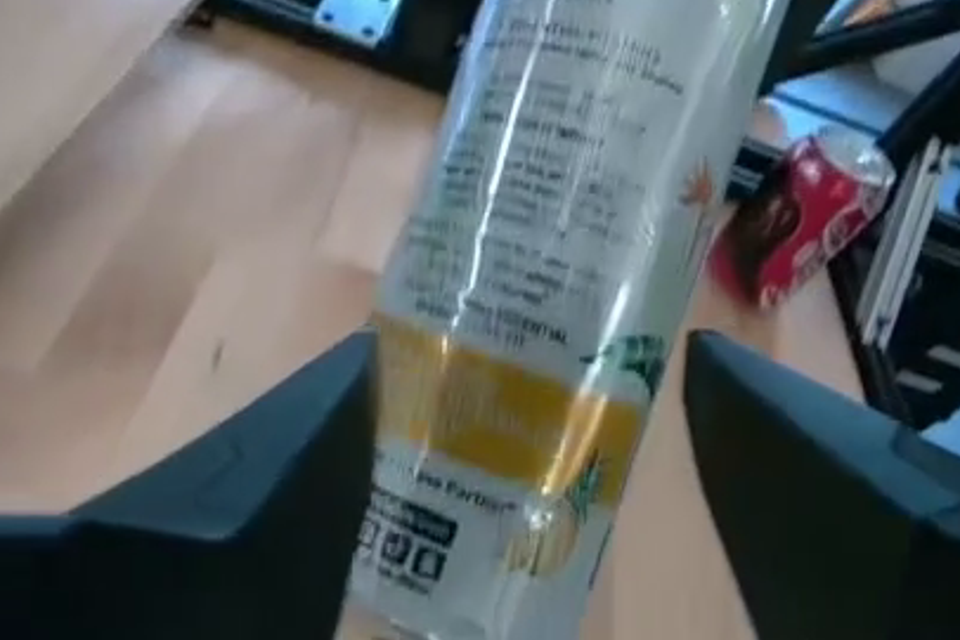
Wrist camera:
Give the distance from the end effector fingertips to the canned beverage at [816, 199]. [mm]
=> About 411 mm
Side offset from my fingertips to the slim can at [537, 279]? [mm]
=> 3 mm right
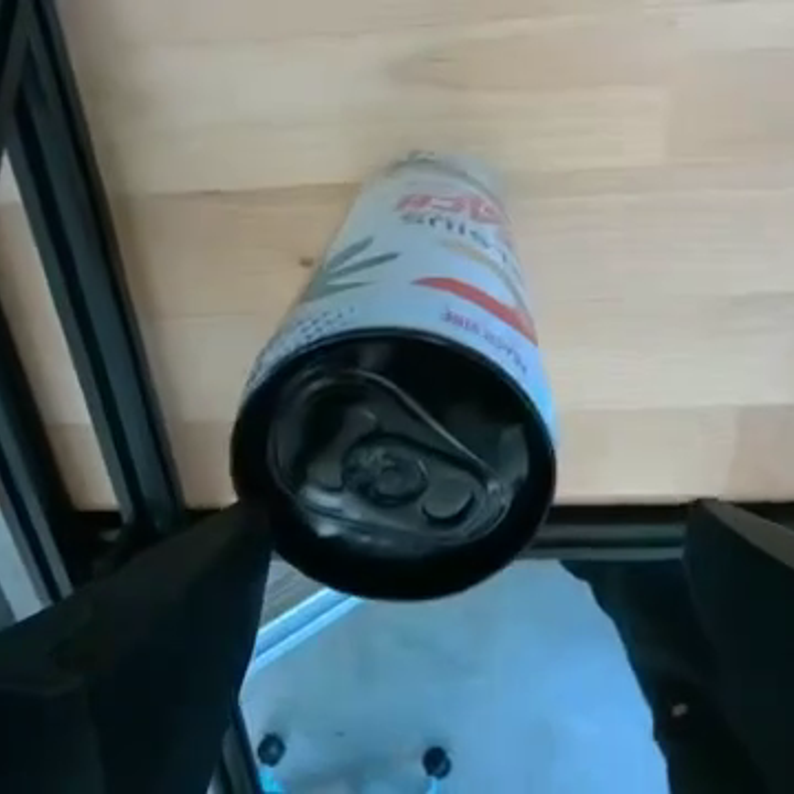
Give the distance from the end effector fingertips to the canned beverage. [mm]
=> About 22 mm
